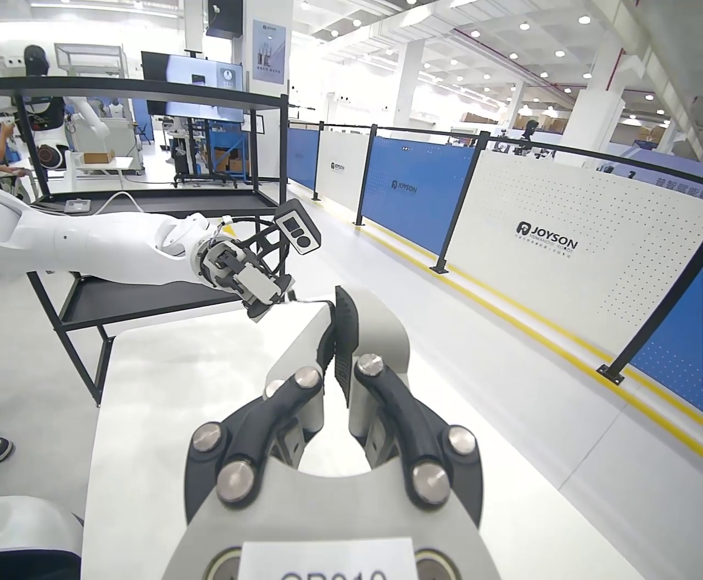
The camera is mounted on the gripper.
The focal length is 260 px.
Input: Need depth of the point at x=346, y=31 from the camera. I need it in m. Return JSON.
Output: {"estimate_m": 4.448}
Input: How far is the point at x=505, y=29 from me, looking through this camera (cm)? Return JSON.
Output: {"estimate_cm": 353.9}
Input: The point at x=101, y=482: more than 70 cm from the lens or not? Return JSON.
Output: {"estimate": false}
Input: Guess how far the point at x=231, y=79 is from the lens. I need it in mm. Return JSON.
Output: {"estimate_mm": 2912}
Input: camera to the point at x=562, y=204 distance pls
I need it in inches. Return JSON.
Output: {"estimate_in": 57.1}
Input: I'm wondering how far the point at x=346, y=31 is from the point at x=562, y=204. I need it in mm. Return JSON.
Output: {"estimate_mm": 5298}
